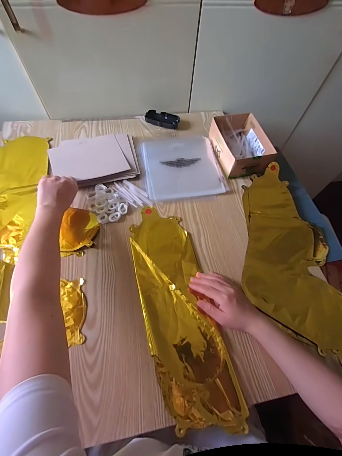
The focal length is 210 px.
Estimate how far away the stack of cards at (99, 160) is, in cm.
58.4
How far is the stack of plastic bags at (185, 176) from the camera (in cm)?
60.0
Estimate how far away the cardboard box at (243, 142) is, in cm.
59.9
